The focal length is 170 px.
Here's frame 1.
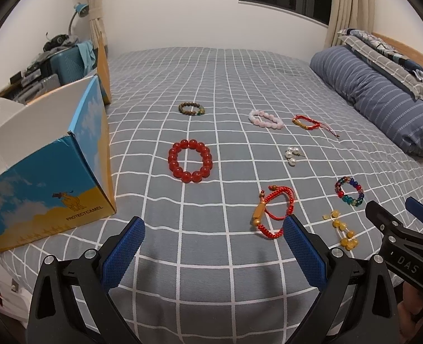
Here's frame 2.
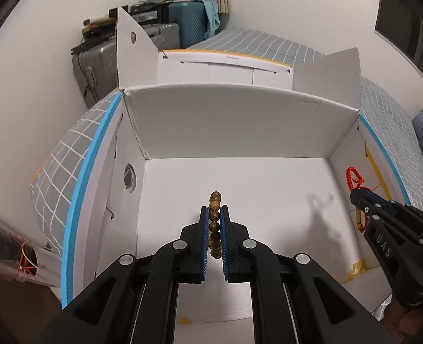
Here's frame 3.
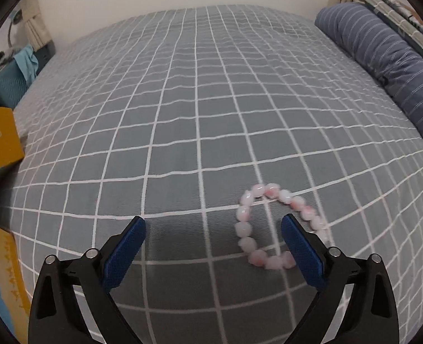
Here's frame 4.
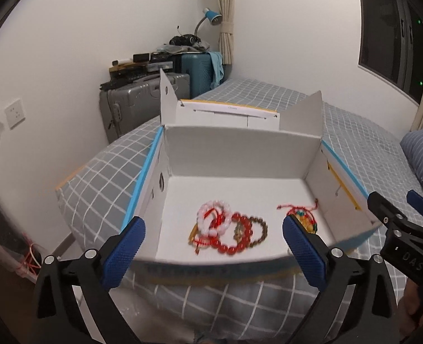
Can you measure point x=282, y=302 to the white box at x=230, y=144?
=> Point x=282, y=302 and the white box at x=230, y=144 are 28.3 cm apart.
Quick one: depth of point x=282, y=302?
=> The estimated depth of point x=282, y=302 from the camera is 17.6 cm.
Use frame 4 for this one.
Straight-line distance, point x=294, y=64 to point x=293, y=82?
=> The real-world distance between point x=294, y=64 and point x=293, y=82 is approximately 14.9 cm.
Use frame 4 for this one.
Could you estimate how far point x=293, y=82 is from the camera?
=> The photo places point x=293, y=82 at a depth of 103.8 cm.
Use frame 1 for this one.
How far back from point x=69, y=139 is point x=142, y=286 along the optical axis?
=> The extra depth of point x=142, y=286 over point x=69, y=139 is 2.1 cm.
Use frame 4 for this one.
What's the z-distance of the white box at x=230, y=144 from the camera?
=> As far as I can tell, the white box at x=230, y=144 is 31.9 cm from the camera.
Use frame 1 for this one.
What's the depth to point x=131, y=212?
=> From the lens, point x=131, y=212 is about 17.8 cm away.
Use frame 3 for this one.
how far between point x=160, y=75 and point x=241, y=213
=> Point x=241, y=213 lies at a distance from point x=160, y=75 of about 26.3 cm.
